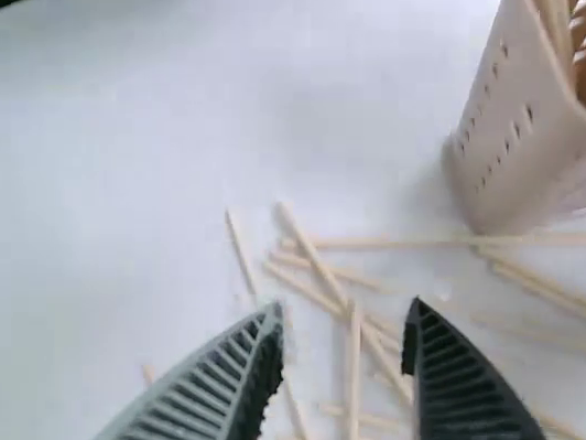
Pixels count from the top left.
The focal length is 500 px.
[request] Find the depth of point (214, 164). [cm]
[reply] ~28.7 cm
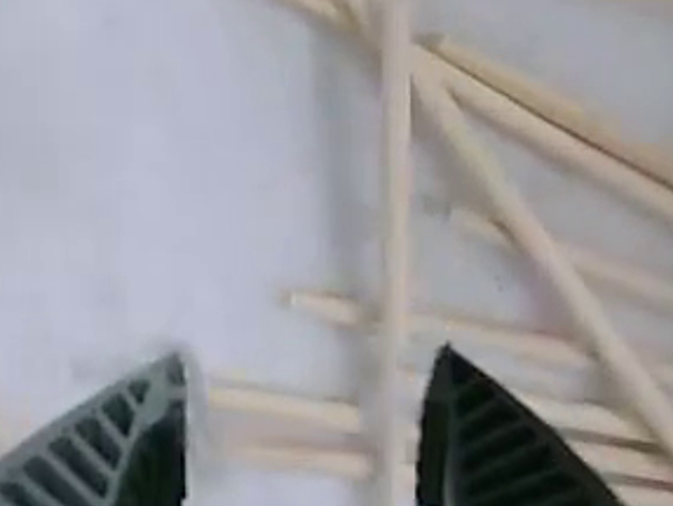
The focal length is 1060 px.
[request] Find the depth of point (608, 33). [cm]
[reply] ~18.0 cm
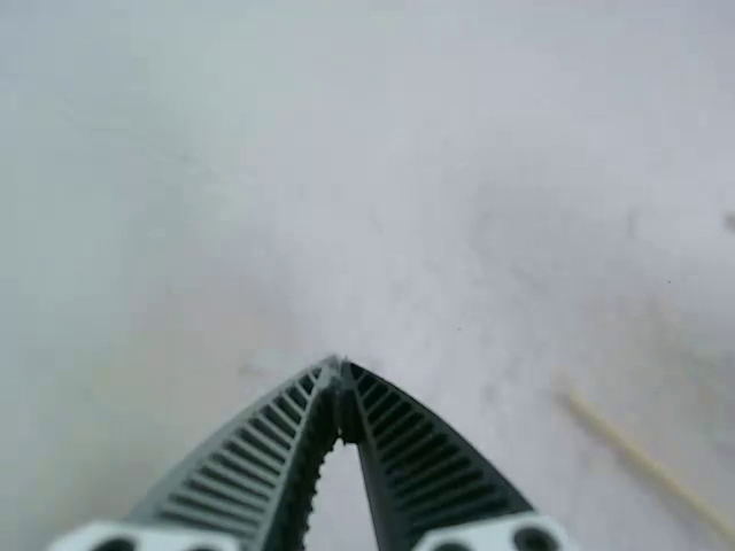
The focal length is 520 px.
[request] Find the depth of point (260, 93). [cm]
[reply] ~21.1 cm
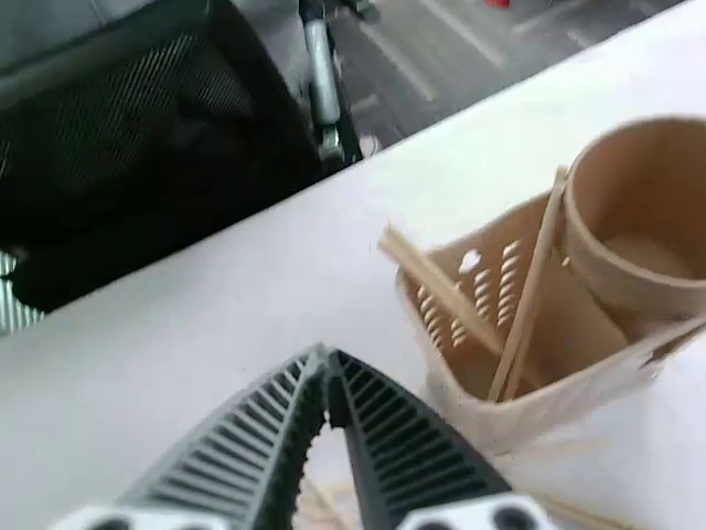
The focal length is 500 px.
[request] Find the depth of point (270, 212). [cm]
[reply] ~38.4 cm
